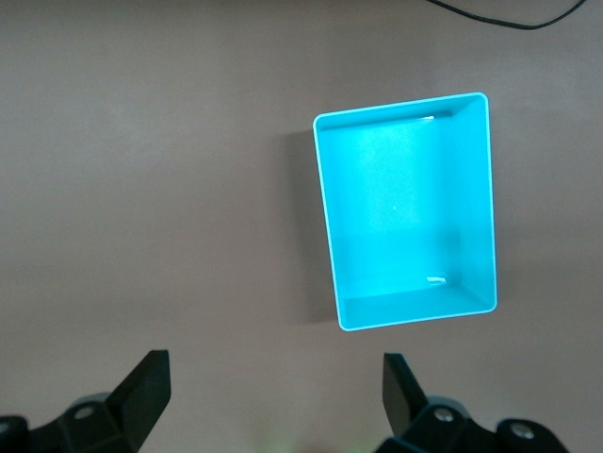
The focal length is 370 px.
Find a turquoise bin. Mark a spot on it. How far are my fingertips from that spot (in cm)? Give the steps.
Where the fingertips would meet: at (279, 360), depth ~ 16.4 cm
Turquoise bin: at (405, 167), depth ~ 60.9 cm
Ahead = object depth - fingertip depth = 60.9 - 16.4 = 44.5 cm
Right of the fingertips ~ 18.1 cm
Down from the fingertips ~ -16.1 cm
Distance = sqrt(ahead**2 + right**2 + down**2) = sqrt(44.5**2 + 18.1**2 + (-16.1)**2) = 50.7 cm
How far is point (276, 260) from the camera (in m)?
0.64
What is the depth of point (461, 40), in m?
0.57
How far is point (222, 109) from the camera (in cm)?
59.5
